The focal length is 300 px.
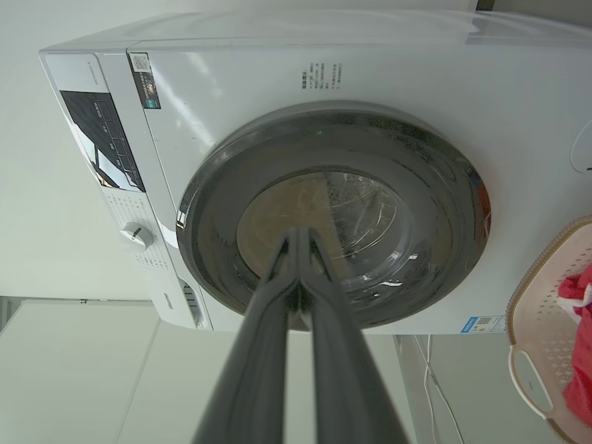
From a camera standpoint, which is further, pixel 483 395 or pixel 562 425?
pixel 483 395

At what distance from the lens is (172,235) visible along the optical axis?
1.725 ft

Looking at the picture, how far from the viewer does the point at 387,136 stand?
0.35 m

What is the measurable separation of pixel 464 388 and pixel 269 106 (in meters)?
1.07

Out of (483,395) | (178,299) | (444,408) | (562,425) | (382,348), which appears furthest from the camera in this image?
(382,348)

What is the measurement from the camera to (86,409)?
1091 mm

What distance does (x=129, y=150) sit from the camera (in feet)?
1.39

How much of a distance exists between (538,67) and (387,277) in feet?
1.26

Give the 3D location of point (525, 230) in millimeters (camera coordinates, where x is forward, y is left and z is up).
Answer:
(502, -385, -14)

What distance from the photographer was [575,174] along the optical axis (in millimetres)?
434

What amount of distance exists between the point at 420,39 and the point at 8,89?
114.7 cm

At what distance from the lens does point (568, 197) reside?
460mm

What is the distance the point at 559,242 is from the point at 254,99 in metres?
0.47

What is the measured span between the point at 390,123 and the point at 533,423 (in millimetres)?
777

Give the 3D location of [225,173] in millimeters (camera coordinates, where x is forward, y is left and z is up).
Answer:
(390, 91, 63)

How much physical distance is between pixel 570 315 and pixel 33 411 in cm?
165.3

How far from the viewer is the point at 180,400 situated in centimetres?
111.2

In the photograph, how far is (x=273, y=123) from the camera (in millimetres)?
348

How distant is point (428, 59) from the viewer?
1.117 ft

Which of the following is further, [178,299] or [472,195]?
[178,299]

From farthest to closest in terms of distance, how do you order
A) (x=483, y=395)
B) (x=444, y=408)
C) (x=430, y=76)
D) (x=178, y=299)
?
(x=444, y=408) > (x=483, y=395) > (x=178, y=299) > (x=430, y=76)

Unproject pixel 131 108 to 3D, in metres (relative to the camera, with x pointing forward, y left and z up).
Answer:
(0.383, 0.211, 0.145)

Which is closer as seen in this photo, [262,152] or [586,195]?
[262,152]
